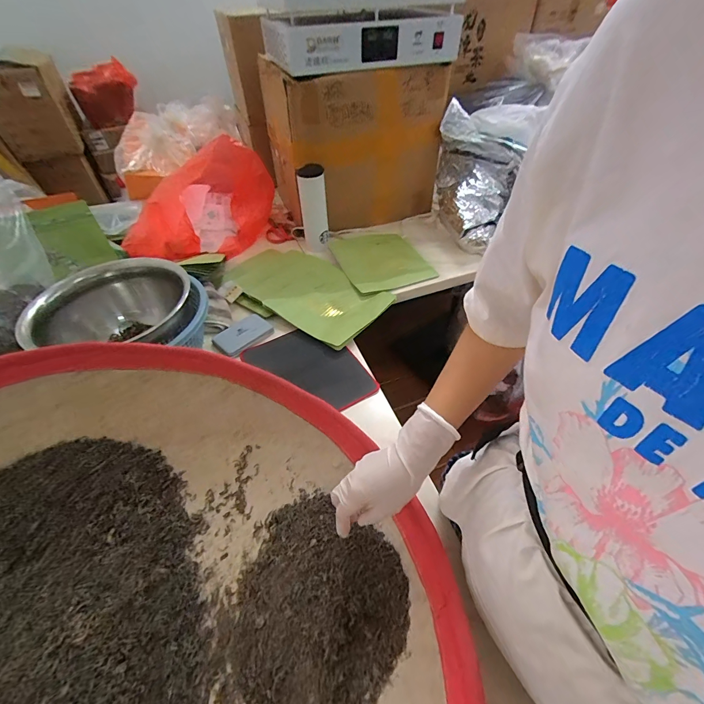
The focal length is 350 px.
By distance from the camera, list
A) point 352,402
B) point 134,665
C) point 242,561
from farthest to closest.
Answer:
point 352,402, point 242,561, point 134,665

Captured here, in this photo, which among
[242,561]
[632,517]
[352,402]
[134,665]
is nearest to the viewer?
[632,517]

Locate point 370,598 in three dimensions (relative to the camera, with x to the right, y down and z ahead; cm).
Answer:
(2.2, 29.5, 42.0)

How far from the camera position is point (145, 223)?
0.919 metres

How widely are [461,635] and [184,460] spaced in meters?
0.458

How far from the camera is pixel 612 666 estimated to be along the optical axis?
0.246 metres

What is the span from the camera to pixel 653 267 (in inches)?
6.58

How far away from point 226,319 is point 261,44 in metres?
0.819

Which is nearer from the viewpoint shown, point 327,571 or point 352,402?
point 327,571

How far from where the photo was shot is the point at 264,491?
54.8cm

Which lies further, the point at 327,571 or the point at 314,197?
the point at 314,197

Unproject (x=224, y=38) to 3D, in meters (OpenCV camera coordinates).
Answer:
(-0.371, -0.914, 1.041)

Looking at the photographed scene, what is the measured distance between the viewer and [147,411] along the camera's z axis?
586mm

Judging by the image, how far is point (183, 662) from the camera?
40.6cm

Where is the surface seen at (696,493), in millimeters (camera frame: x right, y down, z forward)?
(160, 66, 164)

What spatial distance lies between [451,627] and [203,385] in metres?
0.488

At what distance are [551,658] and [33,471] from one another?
0.679 m

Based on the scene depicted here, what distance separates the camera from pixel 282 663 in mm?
388

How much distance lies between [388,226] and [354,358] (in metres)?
0.559

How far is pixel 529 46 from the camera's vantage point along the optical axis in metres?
1.294

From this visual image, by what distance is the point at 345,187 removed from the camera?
3.108 ft

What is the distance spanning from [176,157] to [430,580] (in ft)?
4.735

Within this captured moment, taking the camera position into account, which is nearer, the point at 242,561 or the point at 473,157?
the point at 242,561
